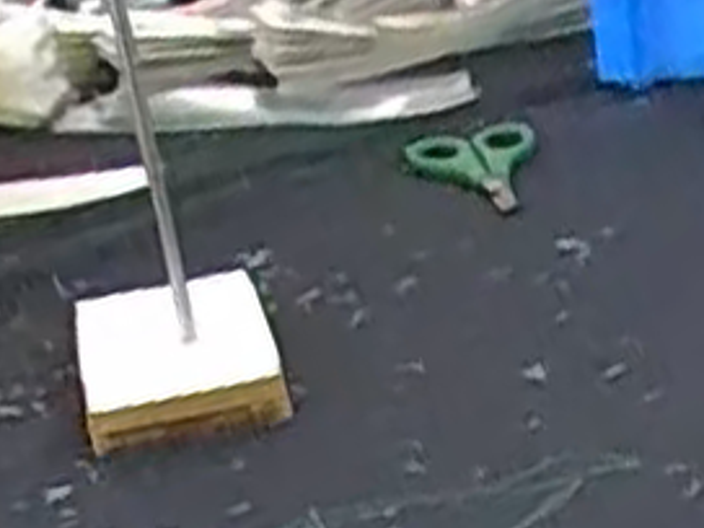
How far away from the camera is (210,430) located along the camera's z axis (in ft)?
1.959

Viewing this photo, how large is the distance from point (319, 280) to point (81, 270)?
0.100 m

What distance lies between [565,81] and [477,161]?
0.384ft

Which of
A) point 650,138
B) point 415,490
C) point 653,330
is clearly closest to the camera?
point 415,490

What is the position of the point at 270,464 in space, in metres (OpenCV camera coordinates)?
(-0.027, 0.067, 0.582)

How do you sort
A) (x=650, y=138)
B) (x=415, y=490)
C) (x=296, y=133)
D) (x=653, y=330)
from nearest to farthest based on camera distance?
(x=415, y=490)
(x=653, y=330)
(x=650, y=138)
(x=296, y=133)

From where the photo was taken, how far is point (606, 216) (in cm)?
72.9

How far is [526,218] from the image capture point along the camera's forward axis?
2.398ft

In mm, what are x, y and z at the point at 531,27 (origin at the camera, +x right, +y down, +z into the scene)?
(99, -130, 959)

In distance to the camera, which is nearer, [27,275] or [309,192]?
[27,275]

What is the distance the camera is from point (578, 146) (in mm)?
811

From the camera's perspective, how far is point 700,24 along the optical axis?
86.9 cm

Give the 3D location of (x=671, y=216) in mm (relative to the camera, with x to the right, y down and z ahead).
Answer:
(133, -20, 721)

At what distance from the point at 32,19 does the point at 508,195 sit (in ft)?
1.165

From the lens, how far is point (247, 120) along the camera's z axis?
3.060 ft

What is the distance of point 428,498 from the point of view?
54.6cm

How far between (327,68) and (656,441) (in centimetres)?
45.1

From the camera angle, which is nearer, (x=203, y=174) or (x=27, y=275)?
(x=27, y=275)

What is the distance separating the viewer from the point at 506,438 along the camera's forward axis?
57.8 centimetres

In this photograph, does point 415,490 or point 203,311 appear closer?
point 415,490

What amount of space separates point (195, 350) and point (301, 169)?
0.761 ft

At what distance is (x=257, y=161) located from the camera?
2.844 feet
